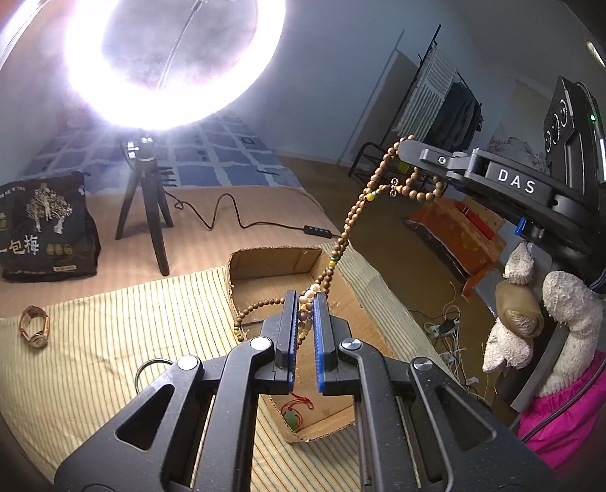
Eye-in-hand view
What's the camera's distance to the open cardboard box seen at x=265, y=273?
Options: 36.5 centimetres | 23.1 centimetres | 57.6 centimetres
36.5 centimetres
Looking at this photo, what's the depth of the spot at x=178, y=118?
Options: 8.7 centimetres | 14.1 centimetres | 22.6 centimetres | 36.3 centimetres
22.6 centimetres
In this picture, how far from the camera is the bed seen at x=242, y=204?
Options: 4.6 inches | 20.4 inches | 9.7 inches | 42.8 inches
20.4 inches
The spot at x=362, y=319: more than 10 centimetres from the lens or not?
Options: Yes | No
Yes
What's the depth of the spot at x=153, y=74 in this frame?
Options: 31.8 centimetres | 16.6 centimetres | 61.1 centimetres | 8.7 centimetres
16.6 centimetres
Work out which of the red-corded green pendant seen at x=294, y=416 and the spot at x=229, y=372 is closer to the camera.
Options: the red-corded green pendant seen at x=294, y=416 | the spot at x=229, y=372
the spot at x=229, y=372
